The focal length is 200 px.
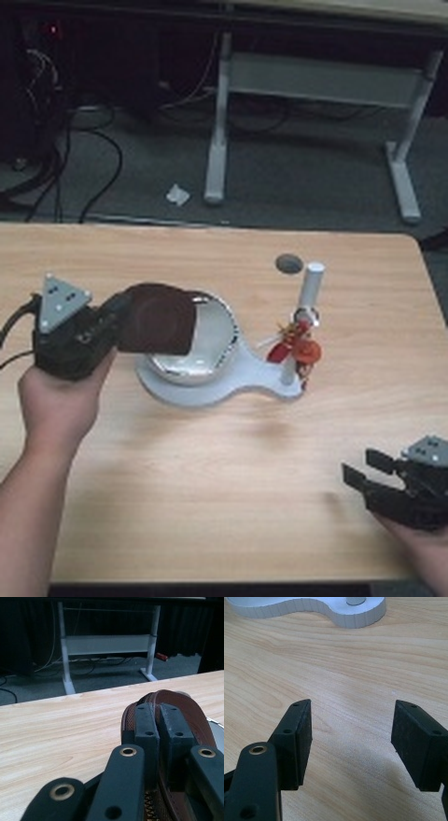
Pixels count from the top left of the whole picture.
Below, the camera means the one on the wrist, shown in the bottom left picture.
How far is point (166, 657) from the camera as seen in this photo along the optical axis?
2.323 m

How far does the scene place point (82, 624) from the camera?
1669 millimetres

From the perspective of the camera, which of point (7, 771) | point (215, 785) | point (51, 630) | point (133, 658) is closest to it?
point (215, 785)

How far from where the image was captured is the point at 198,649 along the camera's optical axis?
244.9 cm

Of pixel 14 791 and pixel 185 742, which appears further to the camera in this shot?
pixel 14 791

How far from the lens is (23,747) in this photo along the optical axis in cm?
33.5

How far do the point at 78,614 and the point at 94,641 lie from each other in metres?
0.230

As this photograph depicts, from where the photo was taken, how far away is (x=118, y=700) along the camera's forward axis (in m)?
0.449

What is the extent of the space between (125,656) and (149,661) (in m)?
0.406

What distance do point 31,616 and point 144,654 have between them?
1088 millimetres

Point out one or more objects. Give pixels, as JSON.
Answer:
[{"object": "coil", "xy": [180, 702]}]

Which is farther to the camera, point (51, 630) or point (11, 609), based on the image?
point (51, 630)

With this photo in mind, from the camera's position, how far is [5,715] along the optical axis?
15.68 inches

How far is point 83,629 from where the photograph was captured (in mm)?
1689

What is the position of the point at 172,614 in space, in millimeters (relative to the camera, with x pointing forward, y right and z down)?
(2033, 625, -982)

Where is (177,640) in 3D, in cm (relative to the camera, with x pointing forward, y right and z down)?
(226.0, 74.9, -79.1)

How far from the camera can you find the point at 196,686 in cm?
51.3

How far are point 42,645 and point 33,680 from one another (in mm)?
304
